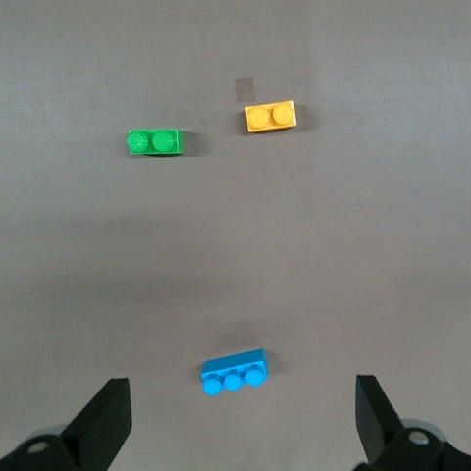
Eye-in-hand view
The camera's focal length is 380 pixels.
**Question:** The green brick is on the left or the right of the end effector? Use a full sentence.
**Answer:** Relative to my fingers, the green brick is on my left.

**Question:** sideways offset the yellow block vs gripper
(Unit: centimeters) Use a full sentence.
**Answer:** For the fingers to line up with the yellow block, the hand should shift 1.0 cm to the right.

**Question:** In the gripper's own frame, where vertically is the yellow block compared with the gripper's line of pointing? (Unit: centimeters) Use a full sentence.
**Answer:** Aligning the fingers with the yellow block, as seen in the wrist camera, takes a vertical move of 19.0 cm up.

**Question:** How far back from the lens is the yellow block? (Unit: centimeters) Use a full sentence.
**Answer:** Measured from the camera, the yellow block is 48.6 cm away.

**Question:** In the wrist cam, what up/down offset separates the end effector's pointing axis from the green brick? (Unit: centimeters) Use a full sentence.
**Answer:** In the tool frame, the up-or-down offset from the tool line to the green brick is 15.7 cm up.

